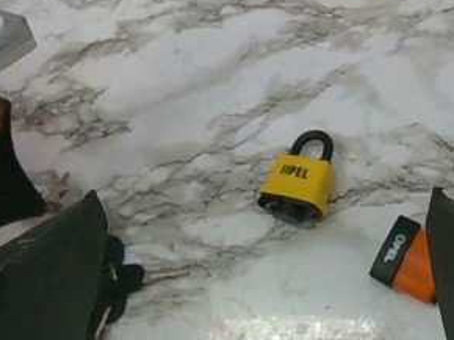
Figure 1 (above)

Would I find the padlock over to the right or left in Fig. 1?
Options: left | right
right
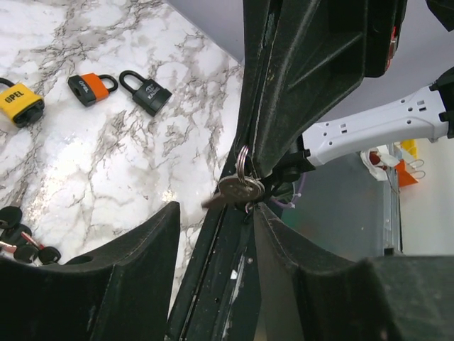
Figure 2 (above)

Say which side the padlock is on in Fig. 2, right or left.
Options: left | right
left
